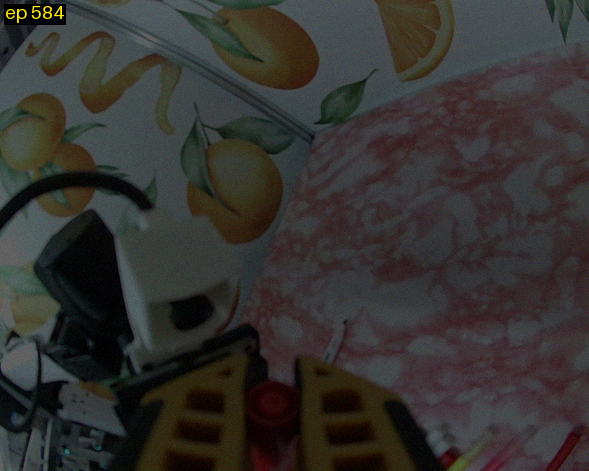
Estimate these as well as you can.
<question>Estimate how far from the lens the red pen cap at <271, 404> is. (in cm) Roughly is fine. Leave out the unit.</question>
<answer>7</answer>
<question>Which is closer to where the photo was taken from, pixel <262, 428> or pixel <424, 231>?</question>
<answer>pixel <262, 428></answer>
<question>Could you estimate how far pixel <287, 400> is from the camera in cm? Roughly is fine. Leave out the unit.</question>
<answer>7</answer>
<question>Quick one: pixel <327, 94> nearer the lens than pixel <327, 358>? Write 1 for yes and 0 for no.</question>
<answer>0</answer>
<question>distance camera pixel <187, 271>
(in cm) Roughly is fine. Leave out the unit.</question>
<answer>10</answer>
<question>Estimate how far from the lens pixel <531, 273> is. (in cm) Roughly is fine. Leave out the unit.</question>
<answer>22</answer>
